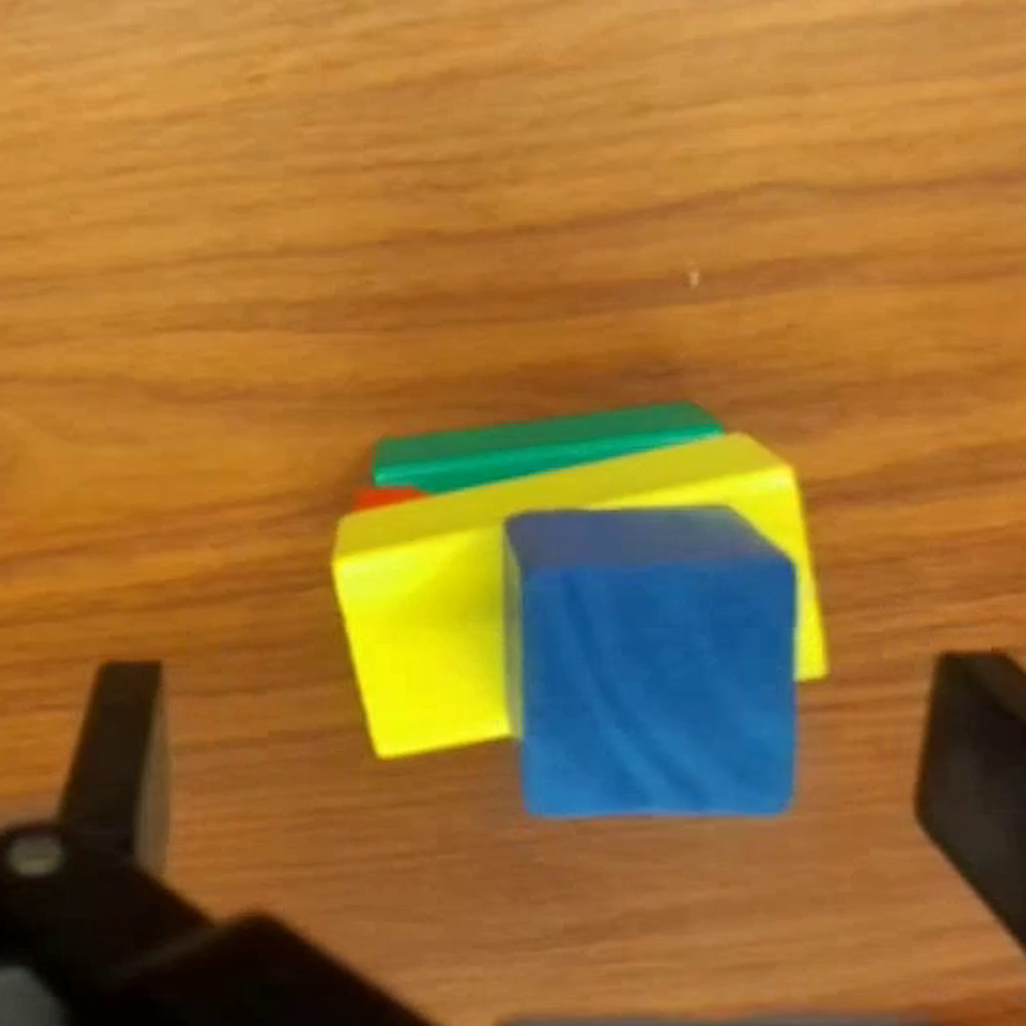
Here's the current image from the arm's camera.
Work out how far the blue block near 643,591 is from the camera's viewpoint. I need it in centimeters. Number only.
16.7
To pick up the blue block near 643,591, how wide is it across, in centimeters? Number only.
3.4
